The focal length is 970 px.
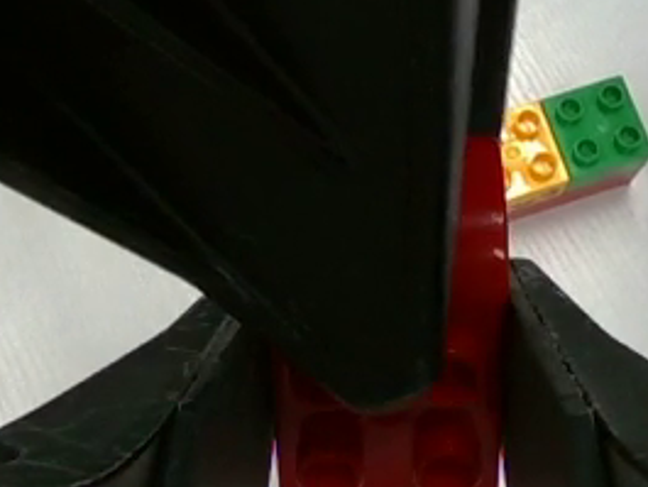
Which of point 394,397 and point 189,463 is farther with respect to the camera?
point 394,397

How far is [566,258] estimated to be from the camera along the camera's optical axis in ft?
1.182

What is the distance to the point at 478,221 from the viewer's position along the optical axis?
12.4 centimetres

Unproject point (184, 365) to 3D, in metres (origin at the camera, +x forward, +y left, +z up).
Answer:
(0.101, 0.014, -0.012)

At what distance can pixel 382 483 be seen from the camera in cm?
13.5

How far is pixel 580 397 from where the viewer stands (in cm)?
8.9

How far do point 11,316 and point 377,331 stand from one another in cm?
29.0

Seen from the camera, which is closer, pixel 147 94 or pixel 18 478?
pixel 18 478

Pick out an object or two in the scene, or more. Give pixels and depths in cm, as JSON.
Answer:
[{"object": "red lego", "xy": [390, 458], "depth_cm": 13.4}]

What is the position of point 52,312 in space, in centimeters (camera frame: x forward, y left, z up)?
(36.9, 10.0, -2.5)

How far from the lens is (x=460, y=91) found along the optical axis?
0.088 meters

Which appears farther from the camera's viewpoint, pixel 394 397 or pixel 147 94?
pixel 394 397

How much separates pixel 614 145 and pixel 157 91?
0.868ft

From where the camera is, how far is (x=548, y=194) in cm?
34.2

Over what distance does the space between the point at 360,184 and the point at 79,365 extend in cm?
29.0

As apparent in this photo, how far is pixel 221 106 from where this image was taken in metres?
0.091

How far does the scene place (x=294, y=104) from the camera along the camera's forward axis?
89 mm

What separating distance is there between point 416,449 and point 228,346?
3.7 cm
